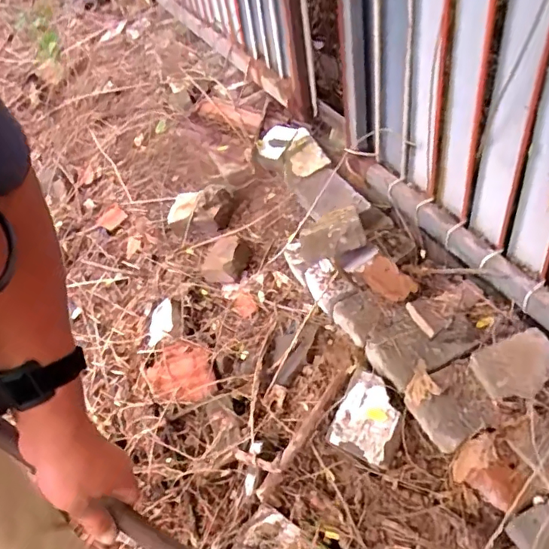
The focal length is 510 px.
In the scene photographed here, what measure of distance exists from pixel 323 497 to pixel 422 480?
176mm

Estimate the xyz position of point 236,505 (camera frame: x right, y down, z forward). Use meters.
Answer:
(-0.075, 0.453, 0.983)

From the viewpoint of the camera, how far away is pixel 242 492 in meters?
0.99

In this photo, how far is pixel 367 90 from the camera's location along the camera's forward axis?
1.39 metres

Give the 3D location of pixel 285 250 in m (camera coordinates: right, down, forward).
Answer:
(0.026, -0.060, 1.276)

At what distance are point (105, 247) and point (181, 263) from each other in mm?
295

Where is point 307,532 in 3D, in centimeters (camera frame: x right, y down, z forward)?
(5.9, 46.2, 90.2)

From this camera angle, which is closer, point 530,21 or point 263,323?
point 530,21

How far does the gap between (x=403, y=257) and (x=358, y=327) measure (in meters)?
0.22

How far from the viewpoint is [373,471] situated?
2.953ft

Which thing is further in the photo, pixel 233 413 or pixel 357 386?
pixel 233 413

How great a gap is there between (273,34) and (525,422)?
1.28 meters

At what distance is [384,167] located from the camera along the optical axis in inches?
48.52

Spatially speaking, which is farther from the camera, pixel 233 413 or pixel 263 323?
pixel 263 323

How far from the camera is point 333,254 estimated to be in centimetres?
96.2

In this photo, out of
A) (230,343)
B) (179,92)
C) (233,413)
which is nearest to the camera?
(233,413)

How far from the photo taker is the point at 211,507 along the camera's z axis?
993 millimetres

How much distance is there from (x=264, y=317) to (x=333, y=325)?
0.19m

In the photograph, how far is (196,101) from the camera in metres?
1.80

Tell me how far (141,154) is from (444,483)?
4.716ft

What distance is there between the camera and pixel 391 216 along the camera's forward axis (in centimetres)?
120.2

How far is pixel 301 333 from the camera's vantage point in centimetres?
111.6

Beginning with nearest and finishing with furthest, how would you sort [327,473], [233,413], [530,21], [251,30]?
[530,21]
[327,473]
[233,413]
[251,30]
